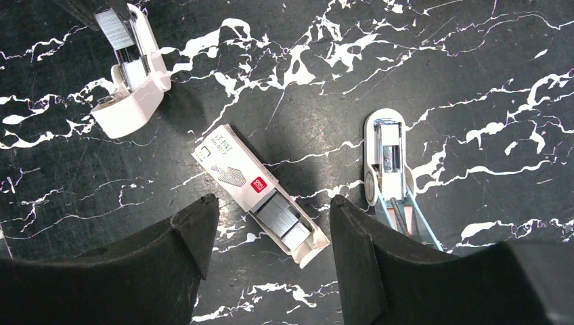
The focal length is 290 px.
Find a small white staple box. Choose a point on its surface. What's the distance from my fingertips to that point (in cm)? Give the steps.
Where the fingertips would meet: pixel (272, 200), depth: about 14.9 cm
Small white staple box: pixel (222, 155), depth: about 19.0 cm
Forward = object depth - fingertip depth = 19.0 - 14.9 = 4.1 cm
Right of the fingertips: about -3.4 cm
Down from the fingertips: about -2.4 cm
Distance = sqrt(forward^2 + right^2 + down^2) = sqrt(4.1^2 + (-3.4)^2 + (-2.4)^2) = 5.8 cm
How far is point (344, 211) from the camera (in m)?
0.113
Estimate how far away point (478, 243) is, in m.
0.218
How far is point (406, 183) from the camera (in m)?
0.196
